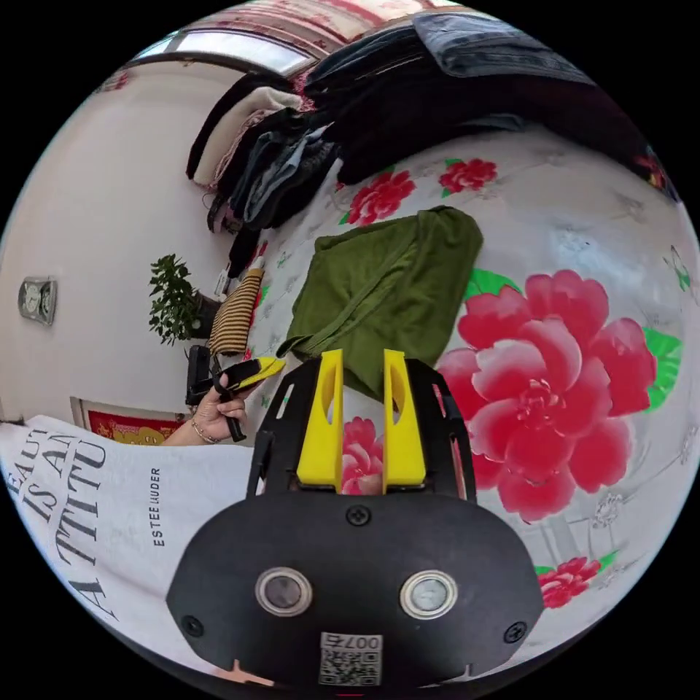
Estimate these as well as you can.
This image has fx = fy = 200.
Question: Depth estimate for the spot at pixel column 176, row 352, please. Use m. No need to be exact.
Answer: Roughly 1.05 m from the viewpoint.

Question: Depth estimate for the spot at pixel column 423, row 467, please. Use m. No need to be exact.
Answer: Roughly 0.06 m from the viewpoint.

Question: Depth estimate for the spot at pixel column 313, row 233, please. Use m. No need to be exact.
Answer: Roughly 0.44 m from the viewpoint.

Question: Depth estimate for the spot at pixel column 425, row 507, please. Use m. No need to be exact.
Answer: Roughly 0.04 m from the viewpoint.

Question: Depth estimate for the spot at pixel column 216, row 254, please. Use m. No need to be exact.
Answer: Roughly 1.10 m from the viewpoint.

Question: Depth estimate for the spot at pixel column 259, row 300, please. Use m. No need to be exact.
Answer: Roughly 0.61 m from the viewpoint.

